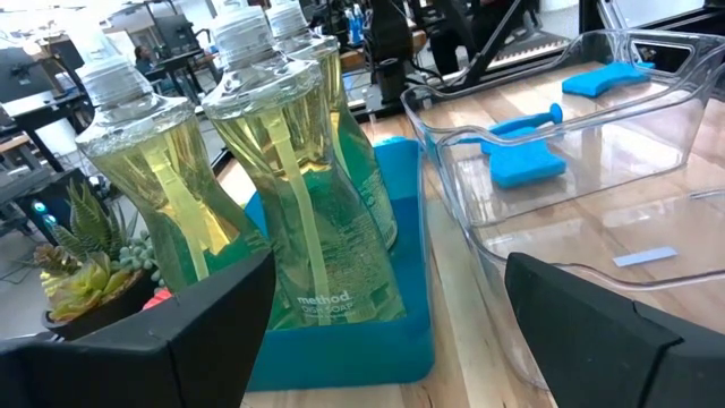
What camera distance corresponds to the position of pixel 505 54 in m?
0.805

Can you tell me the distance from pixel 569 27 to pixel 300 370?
2.622 feet

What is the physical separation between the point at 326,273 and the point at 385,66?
571 millimetres

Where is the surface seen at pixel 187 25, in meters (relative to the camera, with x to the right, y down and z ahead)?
(-2.421, -2.480, 4.951)

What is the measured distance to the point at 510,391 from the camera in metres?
0.220

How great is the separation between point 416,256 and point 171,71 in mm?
5794

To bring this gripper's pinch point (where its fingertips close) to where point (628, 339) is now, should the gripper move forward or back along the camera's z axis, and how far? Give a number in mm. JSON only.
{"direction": "back", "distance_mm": 44}

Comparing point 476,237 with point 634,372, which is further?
point 476,237

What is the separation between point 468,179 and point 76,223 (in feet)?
1.366

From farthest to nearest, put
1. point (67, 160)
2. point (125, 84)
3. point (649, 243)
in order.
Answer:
1. point (67, 160)
2. point (649, 243)
3. point (125, 84)

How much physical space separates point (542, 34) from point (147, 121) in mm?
868

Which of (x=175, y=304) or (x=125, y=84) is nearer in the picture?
(x=175, y=304)

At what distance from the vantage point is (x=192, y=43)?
198.42 inches

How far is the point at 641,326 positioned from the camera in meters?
0.065

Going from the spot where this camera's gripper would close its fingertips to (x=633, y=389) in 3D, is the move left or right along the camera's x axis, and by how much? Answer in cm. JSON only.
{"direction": "right", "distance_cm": 3.8}

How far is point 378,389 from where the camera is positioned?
9.81 inches

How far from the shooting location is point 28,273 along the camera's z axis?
2.871 m

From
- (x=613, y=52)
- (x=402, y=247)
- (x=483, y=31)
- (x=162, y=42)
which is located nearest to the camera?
(x=402, y=247)

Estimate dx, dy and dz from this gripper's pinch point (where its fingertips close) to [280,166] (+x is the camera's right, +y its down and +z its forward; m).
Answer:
(-0.053, -0.040, 0.076)

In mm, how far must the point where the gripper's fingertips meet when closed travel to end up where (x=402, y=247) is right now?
265

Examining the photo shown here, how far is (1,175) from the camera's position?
3.054 meters

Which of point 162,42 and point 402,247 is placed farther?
point 162,42

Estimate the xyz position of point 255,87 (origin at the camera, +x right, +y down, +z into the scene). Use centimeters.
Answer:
(-5.0, -5.5, 16.8)

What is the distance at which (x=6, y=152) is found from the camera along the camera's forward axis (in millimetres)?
3117

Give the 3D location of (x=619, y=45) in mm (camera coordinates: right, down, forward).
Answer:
(404, -257, 576)

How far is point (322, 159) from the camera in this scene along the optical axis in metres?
0.199

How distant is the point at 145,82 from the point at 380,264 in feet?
0.574
